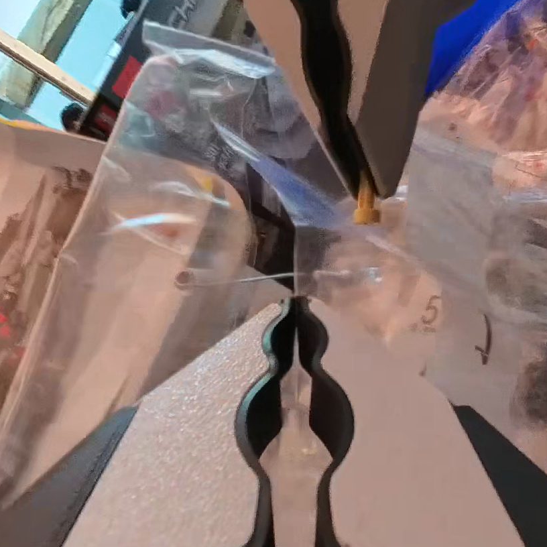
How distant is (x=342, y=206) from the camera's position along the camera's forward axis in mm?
245

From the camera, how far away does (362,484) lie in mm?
75

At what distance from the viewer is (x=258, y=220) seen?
1.773 feet

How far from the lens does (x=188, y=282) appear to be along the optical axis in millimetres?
297

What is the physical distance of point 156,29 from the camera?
0.310 metres

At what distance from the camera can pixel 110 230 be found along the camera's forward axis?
0.327 metres

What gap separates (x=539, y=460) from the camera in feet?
0.705

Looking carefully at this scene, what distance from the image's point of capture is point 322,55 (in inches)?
6.34

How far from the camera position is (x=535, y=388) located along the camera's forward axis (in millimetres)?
200
